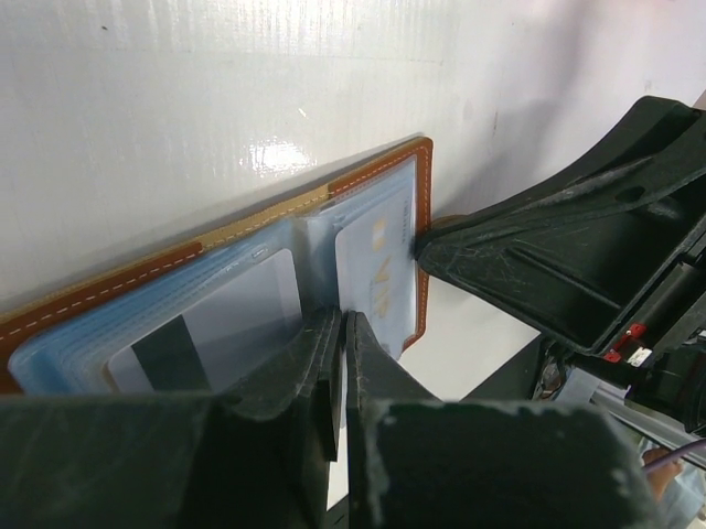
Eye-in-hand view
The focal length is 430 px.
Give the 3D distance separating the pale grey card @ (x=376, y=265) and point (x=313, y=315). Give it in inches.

1.7 in

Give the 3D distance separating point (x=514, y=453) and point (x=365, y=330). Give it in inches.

3.4 in

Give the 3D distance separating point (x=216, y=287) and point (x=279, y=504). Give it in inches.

2.6 in

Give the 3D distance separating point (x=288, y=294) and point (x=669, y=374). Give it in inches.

16.2 in

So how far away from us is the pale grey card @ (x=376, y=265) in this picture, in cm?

16.4 cm

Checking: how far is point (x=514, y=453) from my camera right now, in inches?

1.2 in

